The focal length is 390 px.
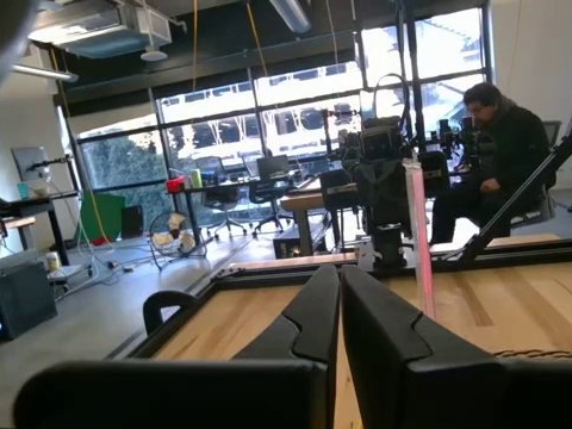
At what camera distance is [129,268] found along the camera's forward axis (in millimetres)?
4289

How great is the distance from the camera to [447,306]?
591 millimetres

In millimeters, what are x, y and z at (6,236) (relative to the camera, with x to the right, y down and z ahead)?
(-2395, 190, 3402)

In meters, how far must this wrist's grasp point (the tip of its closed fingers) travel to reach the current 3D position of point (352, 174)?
0.499

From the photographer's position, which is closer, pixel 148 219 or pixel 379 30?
pixel 379 30

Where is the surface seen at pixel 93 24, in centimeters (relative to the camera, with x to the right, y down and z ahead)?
(-199.9, -197.9, 410.2)

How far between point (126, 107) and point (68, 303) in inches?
96.43

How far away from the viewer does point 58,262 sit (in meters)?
4.273

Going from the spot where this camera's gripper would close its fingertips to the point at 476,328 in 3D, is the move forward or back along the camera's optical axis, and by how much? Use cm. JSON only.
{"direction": "forward", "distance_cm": 40.9}

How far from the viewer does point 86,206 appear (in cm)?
501.1

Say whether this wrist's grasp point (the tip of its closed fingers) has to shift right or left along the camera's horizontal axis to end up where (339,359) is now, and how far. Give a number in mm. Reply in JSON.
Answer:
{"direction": "right", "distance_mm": 54}

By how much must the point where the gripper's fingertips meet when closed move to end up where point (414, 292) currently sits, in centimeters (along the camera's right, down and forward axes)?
(21.0, 11.7, 55.6)

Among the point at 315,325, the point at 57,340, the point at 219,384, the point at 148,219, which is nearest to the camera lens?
the point at 219,384

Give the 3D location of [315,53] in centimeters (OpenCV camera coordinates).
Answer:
(32.6, -178.2, 425.3)

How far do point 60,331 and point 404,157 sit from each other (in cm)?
325.7

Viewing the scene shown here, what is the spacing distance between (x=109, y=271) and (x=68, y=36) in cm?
254.2

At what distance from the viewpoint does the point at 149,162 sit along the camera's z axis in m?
4.855

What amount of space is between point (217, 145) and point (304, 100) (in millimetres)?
1160

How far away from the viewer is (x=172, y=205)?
4840mm

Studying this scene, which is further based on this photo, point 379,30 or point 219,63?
point 219,63

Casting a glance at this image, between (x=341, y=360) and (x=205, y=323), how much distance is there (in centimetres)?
28.5

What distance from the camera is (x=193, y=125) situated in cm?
468.7

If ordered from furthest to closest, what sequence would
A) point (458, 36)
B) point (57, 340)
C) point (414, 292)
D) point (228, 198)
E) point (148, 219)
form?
point (148, 219) > point (228, 198) > point (458, 36) > point (57, 340) > point (414, 292)

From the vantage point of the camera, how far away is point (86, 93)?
16.257 ft

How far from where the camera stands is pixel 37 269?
10.761 feet

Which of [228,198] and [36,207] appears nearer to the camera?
[36,207]

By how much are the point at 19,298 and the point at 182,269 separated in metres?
1.398
